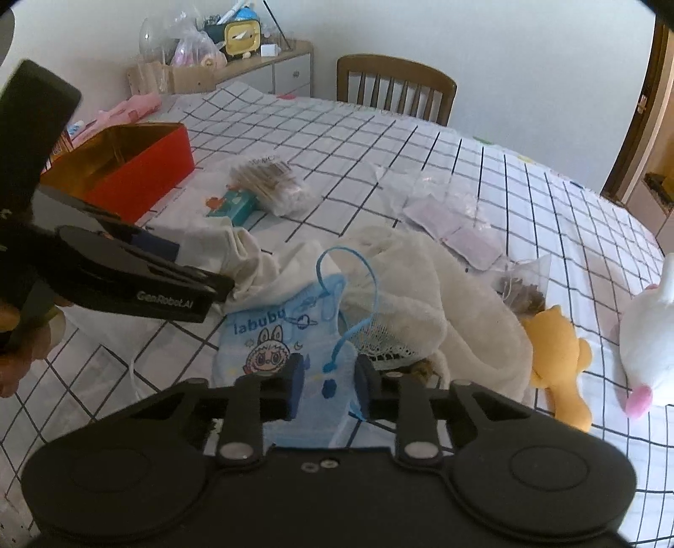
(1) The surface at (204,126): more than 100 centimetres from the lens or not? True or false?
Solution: false
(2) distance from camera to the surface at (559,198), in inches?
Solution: 14.2
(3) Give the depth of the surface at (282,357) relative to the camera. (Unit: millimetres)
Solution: 181
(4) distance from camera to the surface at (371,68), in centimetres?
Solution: 91.0
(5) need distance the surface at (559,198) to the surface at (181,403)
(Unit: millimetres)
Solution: 503
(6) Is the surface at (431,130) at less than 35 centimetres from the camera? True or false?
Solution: false
